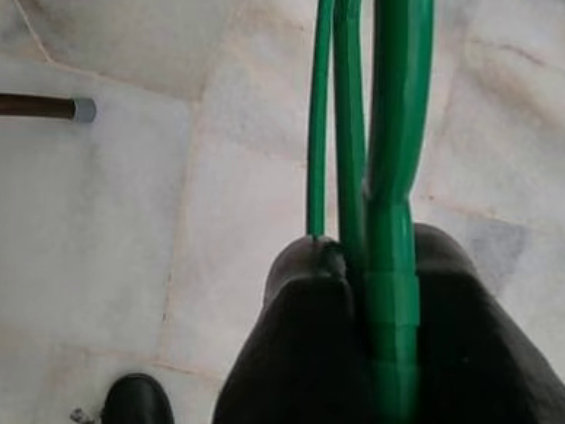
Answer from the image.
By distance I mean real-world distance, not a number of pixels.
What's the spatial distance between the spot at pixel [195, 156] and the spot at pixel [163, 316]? 177 mm.
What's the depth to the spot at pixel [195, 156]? 646 mm.
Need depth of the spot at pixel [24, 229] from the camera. 611 mm.
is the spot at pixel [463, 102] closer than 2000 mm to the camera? Yes.
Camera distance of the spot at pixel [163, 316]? 626 mm.
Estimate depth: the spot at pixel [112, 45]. 642 mm.
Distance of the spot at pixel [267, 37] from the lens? 668 mm.
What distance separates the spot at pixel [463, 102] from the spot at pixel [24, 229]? 519 mm.
